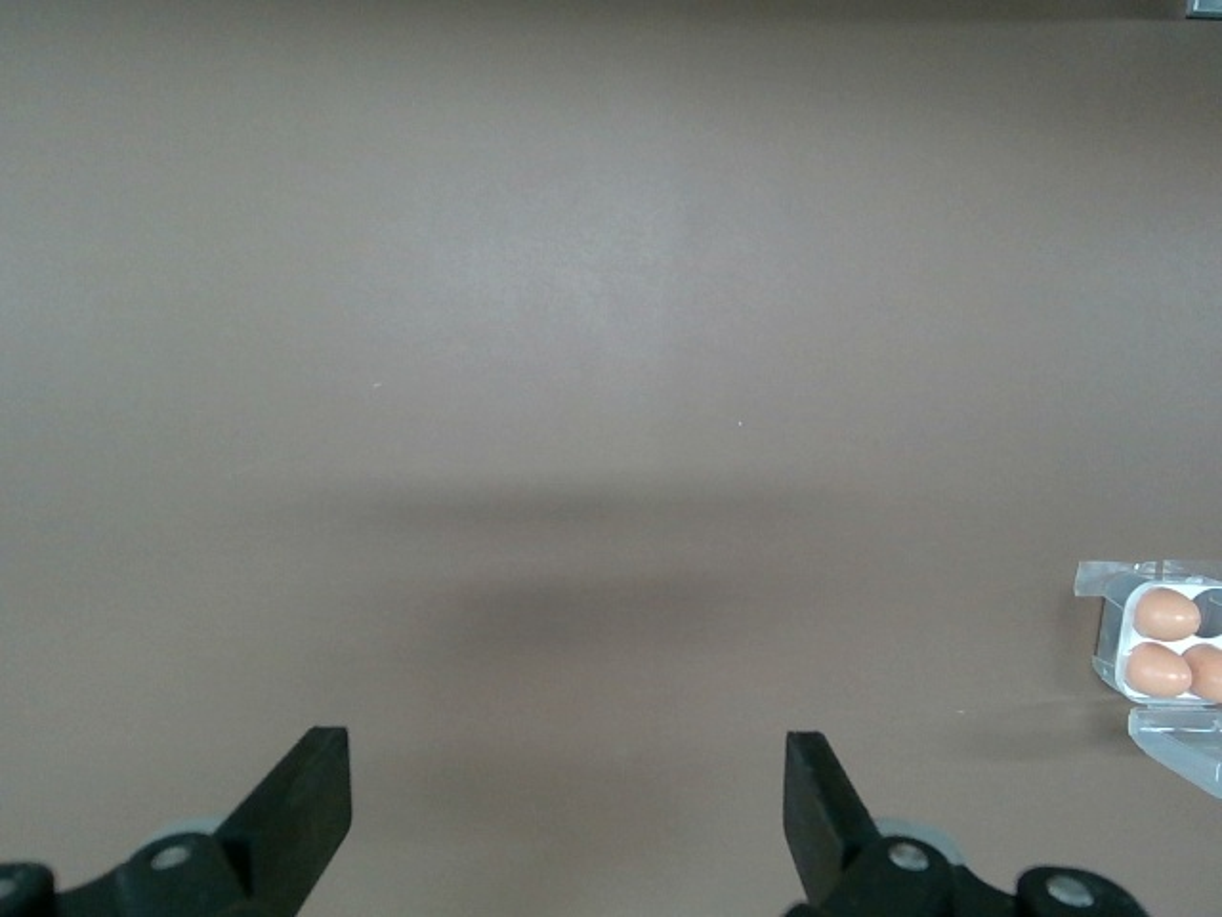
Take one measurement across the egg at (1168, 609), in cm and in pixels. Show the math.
Actual size: about 3.8 cm
Endpoints: (1164, 638), (1171, 589)
Apparent size = sqrt((1171 - 1164)^2 + (638 - 589)^2) = 49 px
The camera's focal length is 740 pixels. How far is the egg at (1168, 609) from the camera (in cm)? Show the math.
Distance = focal length * actual size / apparent size = 740 * 3.8 / 49 = 57.4 cm
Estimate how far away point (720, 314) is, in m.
0.558
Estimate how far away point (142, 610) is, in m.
0.564
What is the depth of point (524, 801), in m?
0.602
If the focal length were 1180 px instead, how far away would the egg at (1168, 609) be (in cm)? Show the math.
Distance = focal length * actual size / apparent size = 1180 * 3.8 / 49 = 91.5 cm
